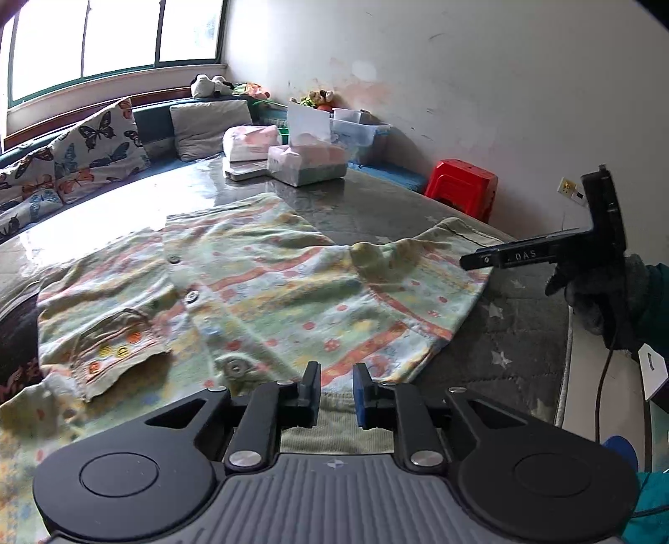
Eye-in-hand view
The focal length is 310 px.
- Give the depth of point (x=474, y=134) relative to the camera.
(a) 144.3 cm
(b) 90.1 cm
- (a)
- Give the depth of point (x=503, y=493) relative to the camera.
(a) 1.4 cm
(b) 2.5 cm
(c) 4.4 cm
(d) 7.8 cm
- (c)
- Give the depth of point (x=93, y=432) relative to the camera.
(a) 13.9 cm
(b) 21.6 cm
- (a)
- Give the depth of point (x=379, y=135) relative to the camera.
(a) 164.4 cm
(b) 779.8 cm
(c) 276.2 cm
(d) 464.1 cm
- (a)
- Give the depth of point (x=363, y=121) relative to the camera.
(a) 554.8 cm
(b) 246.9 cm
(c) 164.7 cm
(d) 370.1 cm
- (c)
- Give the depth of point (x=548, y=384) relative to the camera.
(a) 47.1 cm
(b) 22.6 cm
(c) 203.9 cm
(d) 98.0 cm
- (b)
